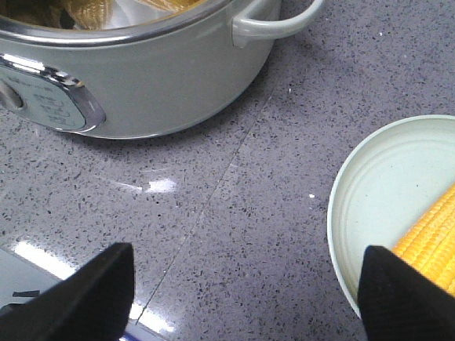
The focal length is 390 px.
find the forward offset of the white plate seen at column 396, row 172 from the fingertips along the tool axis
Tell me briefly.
Still 0.200m.
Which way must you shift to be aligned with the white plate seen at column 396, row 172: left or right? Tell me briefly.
Right.
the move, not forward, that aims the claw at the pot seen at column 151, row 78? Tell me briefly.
0.056m to the left and 0.042m up, then it's aligned.
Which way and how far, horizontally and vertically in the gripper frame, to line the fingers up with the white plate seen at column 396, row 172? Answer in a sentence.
Aligning the claw with the white plate seen at column 396, row 172 in the tool frame takes 0.123m to the right and 0.042m down.
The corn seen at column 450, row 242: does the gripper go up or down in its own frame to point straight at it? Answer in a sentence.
In gripper coordinates, pointing straight at the corn seen at column 450, row 242 requires the gripper to move down.
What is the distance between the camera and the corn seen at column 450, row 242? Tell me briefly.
0.270m or so.
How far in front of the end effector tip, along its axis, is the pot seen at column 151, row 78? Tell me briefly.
0.133m from the fingertips.
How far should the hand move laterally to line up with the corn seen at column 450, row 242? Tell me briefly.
Maybe 0.139m to the right.
